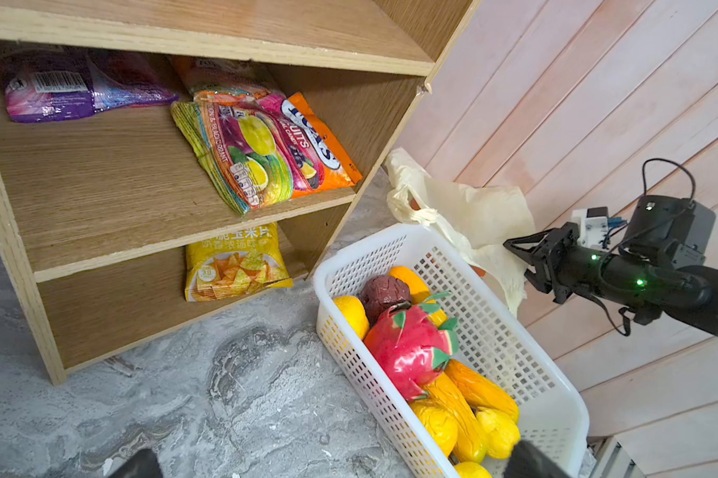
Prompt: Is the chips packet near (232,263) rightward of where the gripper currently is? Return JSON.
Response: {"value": false}

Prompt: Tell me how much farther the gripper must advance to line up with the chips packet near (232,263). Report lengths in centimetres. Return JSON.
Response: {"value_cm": 33.8}

